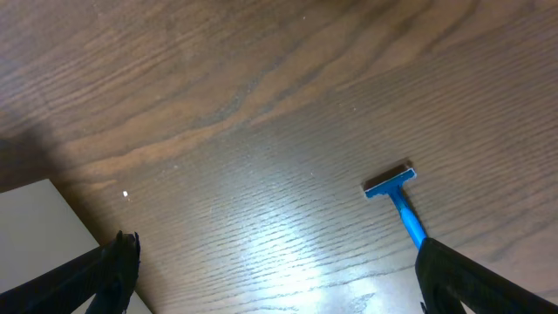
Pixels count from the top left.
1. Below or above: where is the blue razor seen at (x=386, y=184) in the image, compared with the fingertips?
Above.
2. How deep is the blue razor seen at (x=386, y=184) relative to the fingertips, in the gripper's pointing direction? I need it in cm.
12.6 cm.
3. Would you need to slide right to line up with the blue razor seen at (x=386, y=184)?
Yes.
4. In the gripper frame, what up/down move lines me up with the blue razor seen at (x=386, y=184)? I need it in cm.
4.4 cm down.
